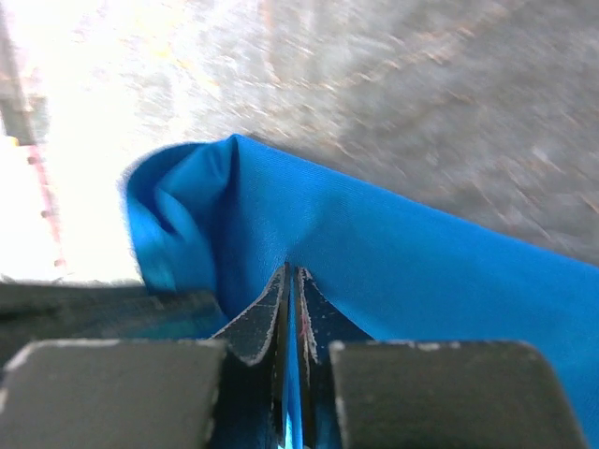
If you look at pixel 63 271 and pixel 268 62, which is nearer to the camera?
pixel 268 62

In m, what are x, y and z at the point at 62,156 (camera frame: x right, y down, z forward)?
(-0.175, -0.051, 0.270)

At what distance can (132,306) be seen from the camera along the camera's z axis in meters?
0.110

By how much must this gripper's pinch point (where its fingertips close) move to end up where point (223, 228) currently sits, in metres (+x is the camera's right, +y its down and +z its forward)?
(-0.031, -0.019, 0.012)

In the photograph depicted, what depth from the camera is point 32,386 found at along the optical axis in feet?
0.105

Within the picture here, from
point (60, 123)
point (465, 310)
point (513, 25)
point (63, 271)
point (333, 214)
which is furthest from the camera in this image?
point (63, 271)

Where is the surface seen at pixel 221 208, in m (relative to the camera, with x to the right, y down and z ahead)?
(-0.033, -0.008, 0.157)

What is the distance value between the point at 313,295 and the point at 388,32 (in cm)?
8.2

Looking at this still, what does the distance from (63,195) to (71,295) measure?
0.228 meters

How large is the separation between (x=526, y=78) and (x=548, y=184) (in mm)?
28

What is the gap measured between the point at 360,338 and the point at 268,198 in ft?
0.260

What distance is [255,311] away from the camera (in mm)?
99

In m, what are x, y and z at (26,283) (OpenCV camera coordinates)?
(-0.072, 0.015, 0.096)

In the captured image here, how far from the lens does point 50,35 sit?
0.762 ft

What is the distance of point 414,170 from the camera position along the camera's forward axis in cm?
11.5

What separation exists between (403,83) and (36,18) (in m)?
0.257

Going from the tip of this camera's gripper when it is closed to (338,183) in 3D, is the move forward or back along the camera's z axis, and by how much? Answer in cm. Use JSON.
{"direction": "back", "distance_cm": 2.0}

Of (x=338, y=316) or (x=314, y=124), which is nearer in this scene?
(x=338, y=316)

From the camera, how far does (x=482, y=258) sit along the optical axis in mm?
106

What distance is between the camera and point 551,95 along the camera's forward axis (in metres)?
0.089

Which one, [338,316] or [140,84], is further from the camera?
[140,84]

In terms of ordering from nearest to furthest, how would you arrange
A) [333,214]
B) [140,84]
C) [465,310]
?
[465,310]
[333,214]
[140,84]

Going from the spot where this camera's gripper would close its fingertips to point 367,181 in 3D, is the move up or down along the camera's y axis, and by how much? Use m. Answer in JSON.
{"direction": "up", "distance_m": 0.036}

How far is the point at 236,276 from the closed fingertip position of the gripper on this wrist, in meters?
0.029

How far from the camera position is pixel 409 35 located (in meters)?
0.105

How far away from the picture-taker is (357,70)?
11.7 centimetres

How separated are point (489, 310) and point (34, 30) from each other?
312 mm
